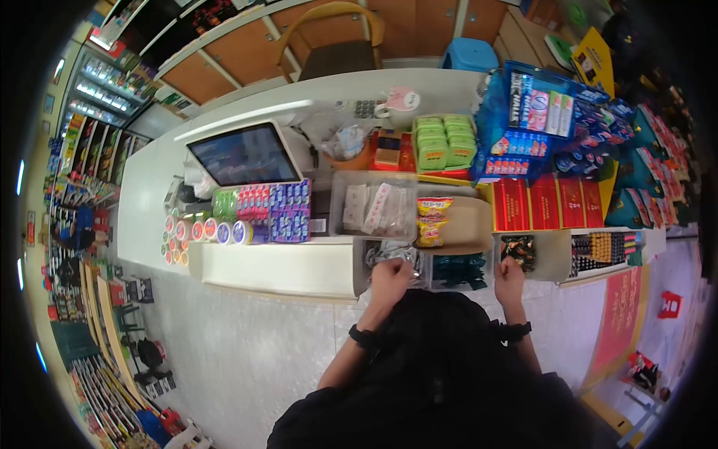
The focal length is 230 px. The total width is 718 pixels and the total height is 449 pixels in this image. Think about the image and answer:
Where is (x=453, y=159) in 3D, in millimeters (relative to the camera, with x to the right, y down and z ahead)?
(183, -145, 455)

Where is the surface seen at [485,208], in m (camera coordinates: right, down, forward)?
(0.334, -0.051, 0.592)

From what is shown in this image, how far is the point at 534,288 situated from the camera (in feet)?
4.29

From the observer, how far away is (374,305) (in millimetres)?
395

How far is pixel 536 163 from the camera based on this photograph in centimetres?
42.0

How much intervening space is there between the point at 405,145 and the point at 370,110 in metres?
0.21

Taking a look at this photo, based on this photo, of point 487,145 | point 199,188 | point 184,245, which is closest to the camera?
point 487,145

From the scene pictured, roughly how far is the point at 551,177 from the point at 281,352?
190.3 centimetres

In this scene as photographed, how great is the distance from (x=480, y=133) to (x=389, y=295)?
0.36 meters

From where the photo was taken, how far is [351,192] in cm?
59.7

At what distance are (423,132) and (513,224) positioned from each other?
1.014 ft

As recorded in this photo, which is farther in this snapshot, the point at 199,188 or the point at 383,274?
the point at 199,188

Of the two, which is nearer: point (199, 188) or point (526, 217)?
point (526, 217)

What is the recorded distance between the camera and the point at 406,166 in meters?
0.51

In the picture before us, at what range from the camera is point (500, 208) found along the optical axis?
0.48 meters

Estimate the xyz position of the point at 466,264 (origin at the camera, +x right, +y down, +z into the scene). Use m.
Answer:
(0.303, 0.117, 0.654)

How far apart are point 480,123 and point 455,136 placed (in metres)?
0.06

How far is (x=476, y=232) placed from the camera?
604 mm

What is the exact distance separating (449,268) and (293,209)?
0.47 m

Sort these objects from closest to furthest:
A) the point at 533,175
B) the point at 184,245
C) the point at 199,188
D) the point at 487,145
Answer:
1. the point at 487,145
2. the point at 533,175
3. the point at 199,188
4. the point at 184,245

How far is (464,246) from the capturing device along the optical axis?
2.028ft

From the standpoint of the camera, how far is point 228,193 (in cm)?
58.5
